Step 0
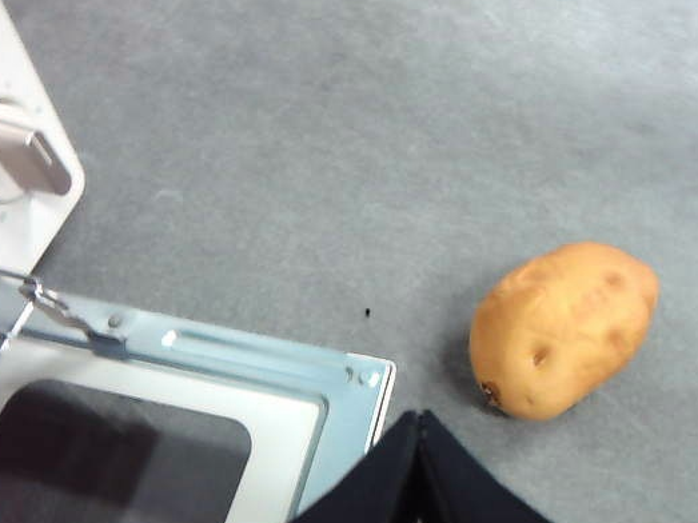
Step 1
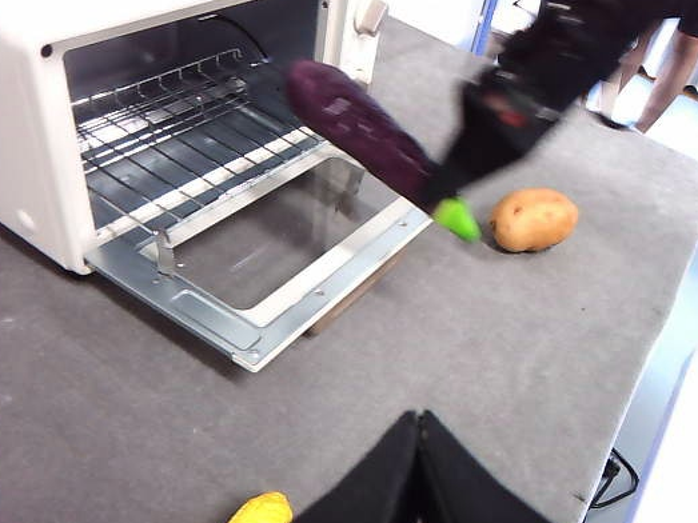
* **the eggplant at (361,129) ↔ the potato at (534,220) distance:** 243 mm
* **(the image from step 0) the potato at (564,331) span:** 90 mm
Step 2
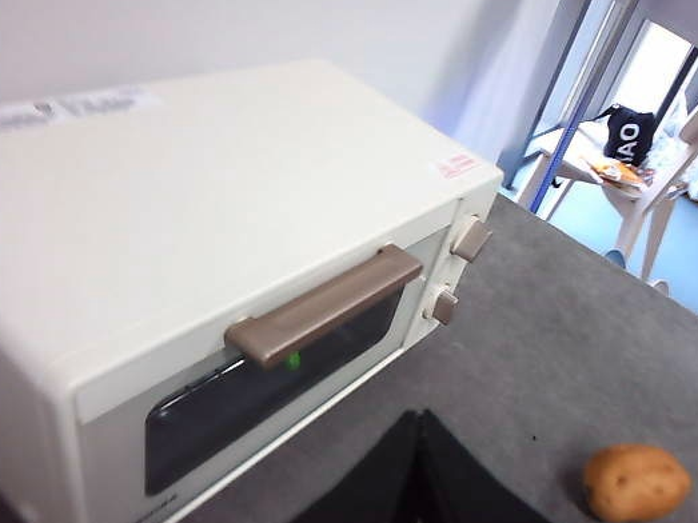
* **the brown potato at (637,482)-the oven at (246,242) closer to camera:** the oven
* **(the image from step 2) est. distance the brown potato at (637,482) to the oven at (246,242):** 357 mm
